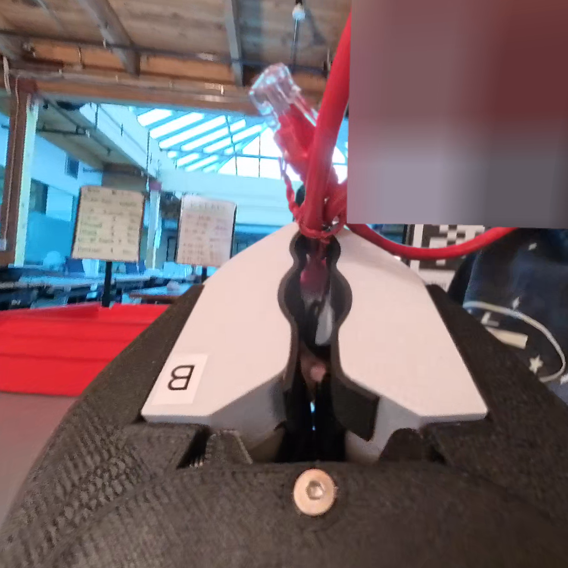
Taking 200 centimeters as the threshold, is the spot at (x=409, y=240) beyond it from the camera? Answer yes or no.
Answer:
no
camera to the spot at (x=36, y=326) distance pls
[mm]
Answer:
around 492 millimeters
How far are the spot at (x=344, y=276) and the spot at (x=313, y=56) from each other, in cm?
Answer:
around 458.9 centimeters
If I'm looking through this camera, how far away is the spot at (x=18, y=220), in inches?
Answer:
around 167.8 inches
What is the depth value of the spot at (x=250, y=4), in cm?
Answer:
around 315.5 centimeters
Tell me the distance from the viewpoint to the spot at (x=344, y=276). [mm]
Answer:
around 97 millimeters
